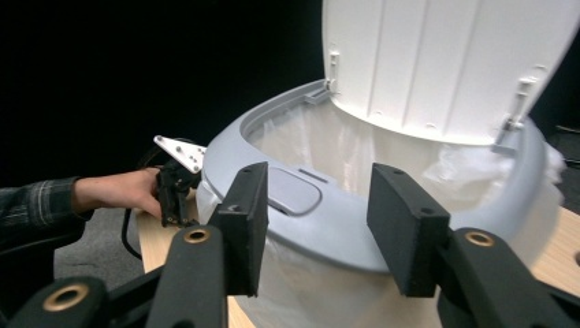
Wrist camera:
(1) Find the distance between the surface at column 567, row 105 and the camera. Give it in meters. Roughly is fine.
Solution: 1.79
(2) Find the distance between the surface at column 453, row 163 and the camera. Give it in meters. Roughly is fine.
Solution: 0.22
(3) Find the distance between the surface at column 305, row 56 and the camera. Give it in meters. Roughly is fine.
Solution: 0.92
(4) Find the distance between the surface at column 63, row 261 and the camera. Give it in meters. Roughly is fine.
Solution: 1.21
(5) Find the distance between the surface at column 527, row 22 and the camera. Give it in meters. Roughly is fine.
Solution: 0.17
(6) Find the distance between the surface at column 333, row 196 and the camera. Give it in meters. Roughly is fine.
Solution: 0.14
